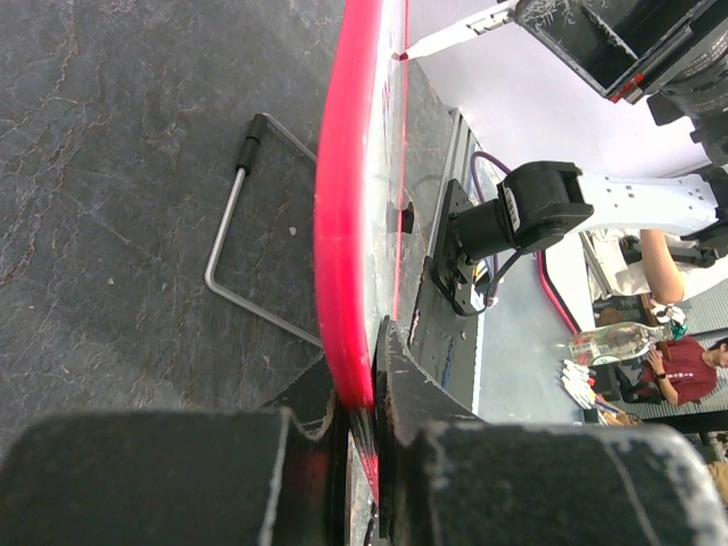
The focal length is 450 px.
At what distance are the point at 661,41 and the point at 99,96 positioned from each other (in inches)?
11.79

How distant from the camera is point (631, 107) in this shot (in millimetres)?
705

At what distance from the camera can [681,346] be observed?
292.8cm

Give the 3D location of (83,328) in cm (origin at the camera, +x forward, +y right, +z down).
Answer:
(19.2, -12.5, 2.4)

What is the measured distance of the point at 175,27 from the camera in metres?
0.288

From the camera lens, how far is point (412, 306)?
1.402ft

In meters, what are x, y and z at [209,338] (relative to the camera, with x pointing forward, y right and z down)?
(0.241, -0.087, 0.035)

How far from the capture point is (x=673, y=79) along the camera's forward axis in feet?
0.911

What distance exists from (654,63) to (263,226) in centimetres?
25.1

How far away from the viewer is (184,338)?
229 mm

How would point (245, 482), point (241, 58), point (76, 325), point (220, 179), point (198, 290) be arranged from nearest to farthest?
1. point (245, 482)
2. point (76, 325)
3. point (198, 290)
4. point (220, 179)
5. point (241, 58)

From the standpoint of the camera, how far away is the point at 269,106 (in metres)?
0.343

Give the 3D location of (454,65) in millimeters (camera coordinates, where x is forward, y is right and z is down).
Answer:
(694, 130, -326)

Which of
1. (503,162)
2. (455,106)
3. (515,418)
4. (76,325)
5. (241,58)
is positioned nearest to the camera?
(76,325)

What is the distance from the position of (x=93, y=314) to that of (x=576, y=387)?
0.785 metres

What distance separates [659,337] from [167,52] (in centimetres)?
86.7

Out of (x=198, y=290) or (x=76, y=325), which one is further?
(x=198, y=290)

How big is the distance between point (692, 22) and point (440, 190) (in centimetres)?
35.3

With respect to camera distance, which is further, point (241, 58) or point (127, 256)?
point (241, 58)

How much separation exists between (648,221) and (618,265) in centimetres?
104.0

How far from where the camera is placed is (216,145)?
0.942ft

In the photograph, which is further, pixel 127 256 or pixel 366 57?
pixel 127 256

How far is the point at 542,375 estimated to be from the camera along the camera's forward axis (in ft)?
2.246
